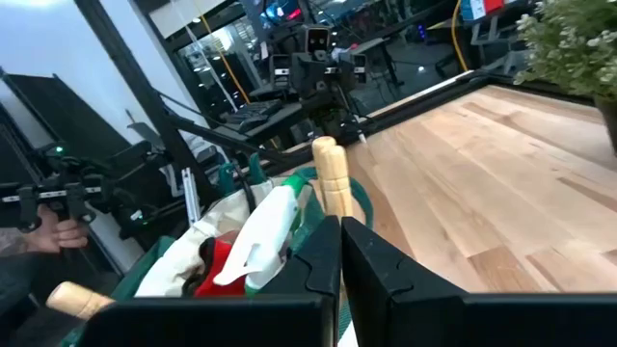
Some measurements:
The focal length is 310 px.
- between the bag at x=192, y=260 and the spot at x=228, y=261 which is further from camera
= bag at x=192, y=260
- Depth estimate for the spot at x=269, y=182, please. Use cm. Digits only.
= 30.1
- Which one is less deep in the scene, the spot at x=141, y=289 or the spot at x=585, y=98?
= spot at x=141, y=289
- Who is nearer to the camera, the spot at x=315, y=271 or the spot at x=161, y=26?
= spot at x=315, y=271
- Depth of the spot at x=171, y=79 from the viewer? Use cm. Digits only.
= 378.0
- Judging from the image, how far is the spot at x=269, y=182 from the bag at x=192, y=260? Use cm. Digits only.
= 9.6
